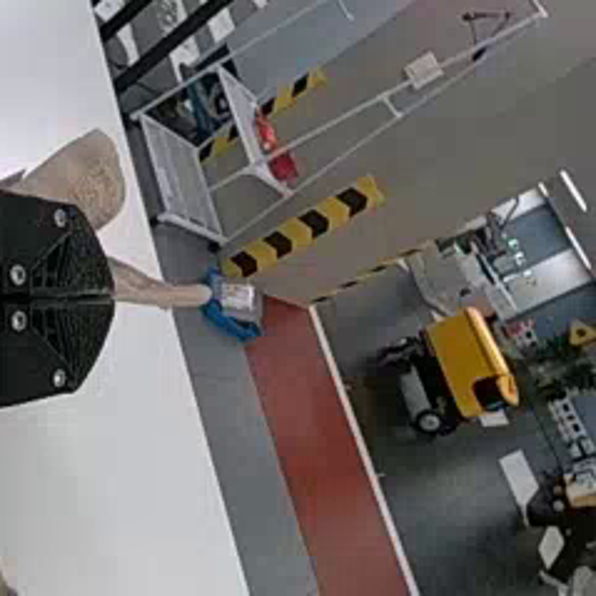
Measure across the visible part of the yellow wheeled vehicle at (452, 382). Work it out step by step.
True span ≈ 70.5 cm
Opposite edges: (427, 330), (470, 417)
Apparent span = √((470 − 427)² + (417 − 330)²) = 97 px
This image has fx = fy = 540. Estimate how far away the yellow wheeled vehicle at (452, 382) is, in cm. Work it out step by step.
Distance = focal length × true span / apparent span = 540 × 70.5 / 97 = 392.5 cm
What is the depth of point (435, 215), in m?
2.591
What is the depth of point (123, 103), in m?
2.403
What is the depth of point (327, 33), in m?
2.473
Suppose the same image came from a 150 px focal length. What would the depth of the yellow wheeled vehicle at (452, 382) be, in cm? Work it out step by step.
Distance = focal length × true span / apparent span = 150 × 70.5 / 97 = 109.0 cm
